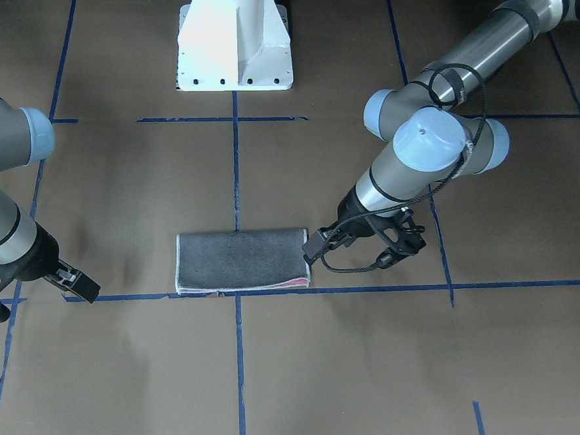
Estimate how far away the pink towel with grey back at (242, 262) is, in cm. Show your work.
True size ~ 11.4 cm
Opposite edges: (241, 232), (243, 291)
Size in the image = sqrt((243 - 241)**2 + (291 - 232)**2) = 59 px
Focal length ~ 450 px
Distance from the camera = focal length * true size / size in the image = 450 * 11.4 / 59 = 86.9 cm
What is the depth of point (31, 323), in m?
0.793
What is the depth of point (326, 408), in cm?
76.1
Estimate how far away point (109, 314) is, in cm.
80.9
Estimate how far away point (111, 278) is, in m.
0.839
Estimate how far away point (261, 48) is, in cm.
105.1
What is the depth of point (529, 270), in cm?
88.0
